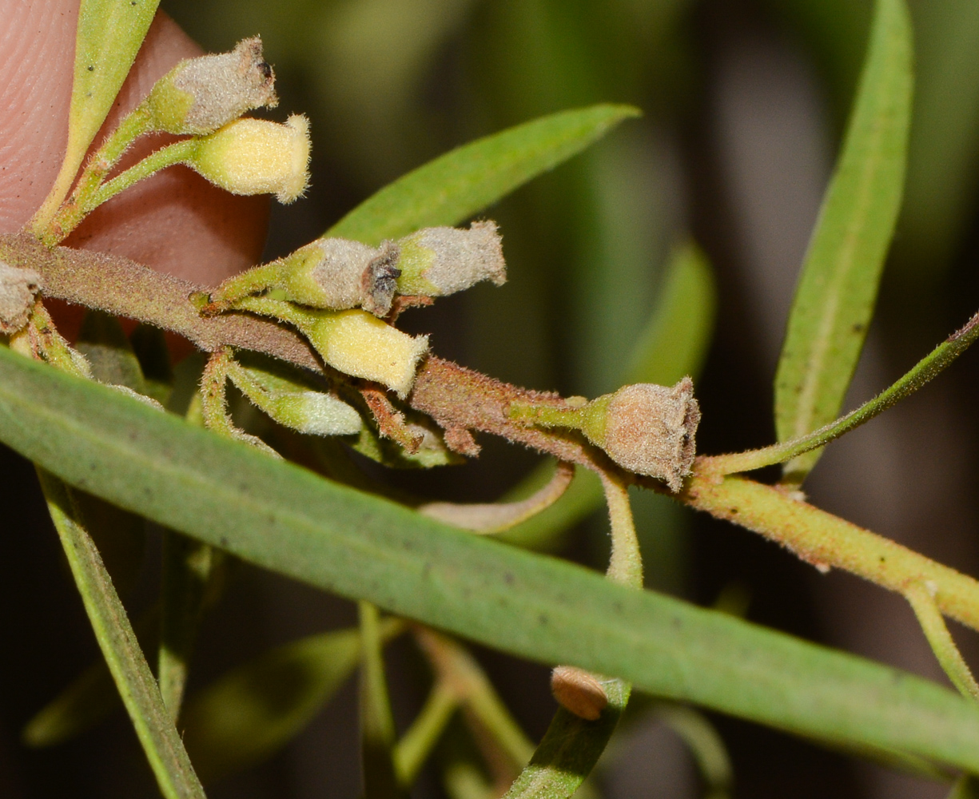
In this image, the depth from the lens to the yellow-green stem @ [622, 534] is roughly 7 centimetres.
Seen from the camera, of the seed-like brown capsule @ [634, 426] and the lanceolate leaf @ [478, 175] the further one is the lanceolate leaf.
